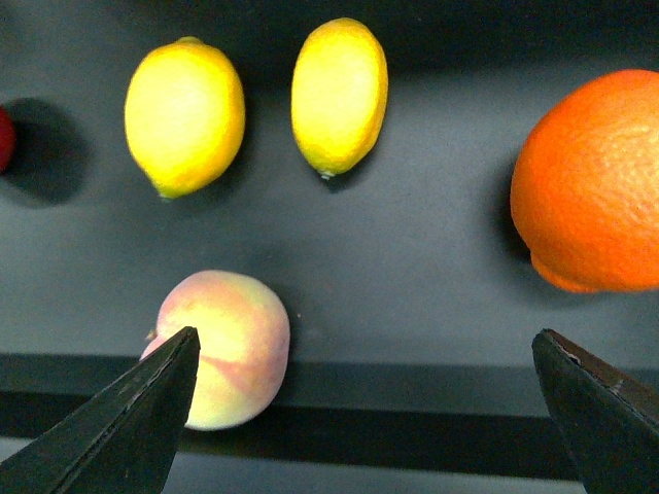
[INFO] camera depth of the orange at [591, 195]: 6.0 inches
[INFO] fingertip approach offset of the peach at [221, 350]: 2.6 inches
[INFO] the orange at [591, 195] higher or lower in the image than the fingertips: higher
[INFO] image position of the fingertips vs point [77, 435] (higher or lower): higher
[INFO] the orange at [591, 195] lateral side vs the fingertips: right
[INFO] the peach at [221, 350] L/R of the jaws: left
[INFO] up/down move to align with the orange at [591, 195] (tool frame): up by 0.5 inches
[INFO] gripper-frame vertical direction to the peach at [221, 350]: down
